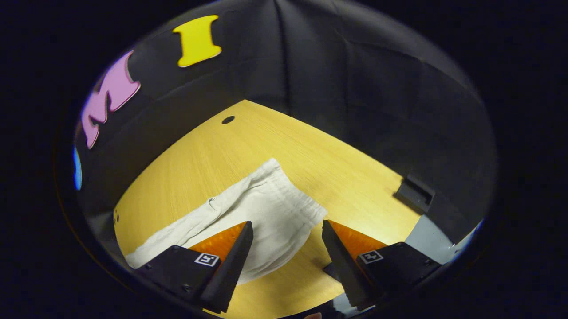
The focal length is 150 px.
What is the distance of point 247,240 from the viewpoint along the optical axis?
0.110 meters

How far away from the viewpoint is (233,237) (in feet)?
0.322

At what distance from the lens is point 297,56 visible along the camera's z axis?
0.371 m

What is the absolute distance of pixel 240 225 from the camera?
12.1 centimetres

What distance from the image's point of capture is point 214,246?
0.079 metres

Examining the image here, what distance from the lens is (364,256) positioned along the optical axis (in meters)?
0.057

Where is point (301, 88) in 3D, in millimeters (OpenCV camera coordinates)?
(65, -331, 486)

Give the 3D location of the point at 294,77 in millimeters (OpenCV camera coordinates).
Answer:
(36, -368, 450)

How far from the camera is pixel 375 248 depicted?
66 mm

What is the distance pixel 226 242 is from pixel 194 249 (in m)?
0.028

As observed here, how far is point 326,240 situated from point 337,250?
33 millimetres

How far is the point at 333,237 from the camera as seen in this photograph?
0.326 feet
